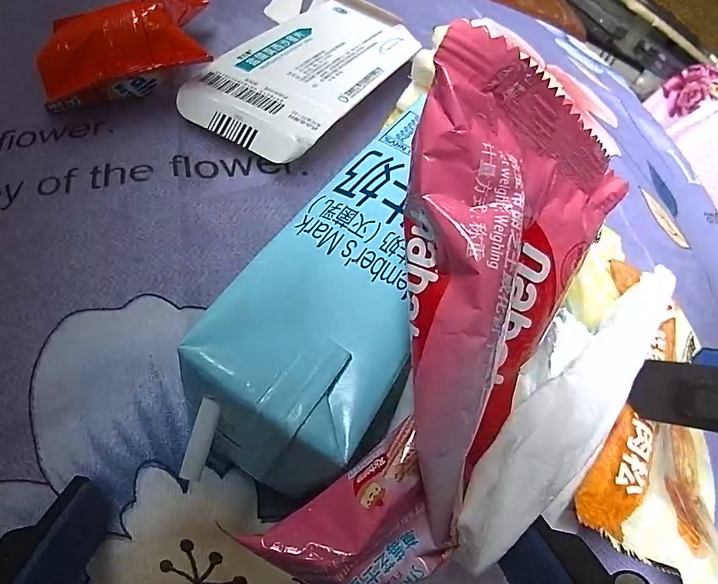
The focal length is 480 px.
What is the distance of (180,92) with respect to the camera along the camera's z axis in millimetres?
168

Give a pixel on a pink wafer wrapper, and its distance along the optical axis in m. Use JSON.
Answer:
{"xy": [489, 285], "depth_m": 0.071}

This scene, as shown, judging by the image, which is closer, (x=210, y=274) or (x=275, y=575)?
(x=275, y=575)

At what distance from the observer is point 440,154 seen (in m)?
0.072

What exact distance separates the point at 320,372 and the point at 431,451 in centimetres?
2.6

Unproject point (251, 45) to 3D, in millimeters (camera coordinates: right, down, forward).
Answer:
(-44, -113, 191)

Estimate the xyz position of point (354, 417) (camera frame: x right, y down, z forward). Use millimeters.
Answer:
(-1, 23, 86)

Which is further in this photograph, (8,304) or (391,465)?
(8,304)

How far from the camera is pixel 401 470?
8.2cm

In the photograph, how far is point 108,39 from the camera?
0.145 meters

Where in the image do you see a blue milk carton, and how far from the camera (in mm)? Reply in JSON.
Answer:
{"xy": [304, 332], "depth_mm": 91}

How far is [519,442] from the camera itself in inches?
3.60

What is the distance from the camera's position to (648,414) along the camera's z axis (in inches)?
5.14

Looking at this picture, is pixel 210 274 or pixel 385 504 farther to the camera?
pixel 210 274

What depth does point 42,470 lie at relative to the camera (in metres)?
0.098

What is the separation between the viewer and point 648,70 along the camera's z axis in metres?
1.318

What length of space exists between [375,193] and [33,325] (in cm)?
10.6

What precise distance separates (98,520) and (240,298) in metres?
0.067

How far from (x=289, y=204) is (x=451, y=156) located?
0.108 meters
